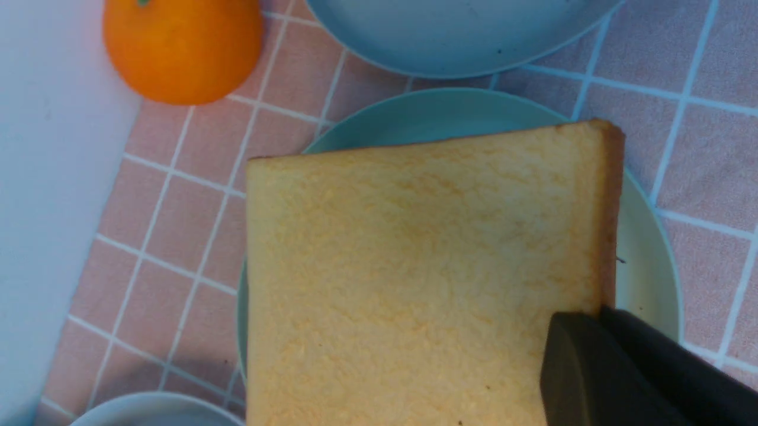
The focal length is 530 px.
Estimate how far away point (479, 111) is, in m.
0.27
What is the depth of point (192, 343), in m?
0.30
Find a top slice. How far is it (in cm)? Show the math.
Pixel: (414, 278)
Edge pixels: (247, 273), (614, 273)
Size in the image = 614 − 247 = 367 px
Real size ≈ 9.1 cm
Depth = focal length × real size ÷ size in the image = 530 × 9.1 ÷ 367 = 13.1 cm
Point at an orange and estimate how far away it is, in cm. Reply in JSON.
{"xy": [180, 47], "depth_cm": 28.2}
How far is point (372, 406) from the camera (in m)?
0.13
